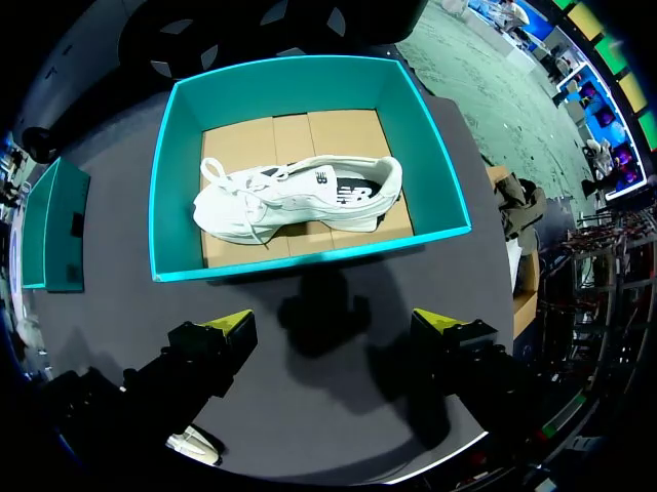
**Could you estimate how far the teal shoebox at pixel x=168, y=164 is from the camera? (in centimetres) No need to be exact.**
22

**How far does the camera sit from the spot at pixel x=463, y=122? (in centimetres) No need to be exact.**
45

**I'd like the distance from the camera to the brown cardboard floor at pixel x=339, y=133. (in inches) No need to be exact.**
15

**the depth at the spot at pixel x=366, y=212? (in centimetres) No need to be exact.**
27

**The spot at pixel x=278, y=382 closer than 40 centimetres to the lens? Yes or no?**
yes

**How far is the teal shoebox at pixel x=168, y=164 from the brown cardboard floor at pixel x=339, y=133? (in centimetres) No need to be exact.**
29

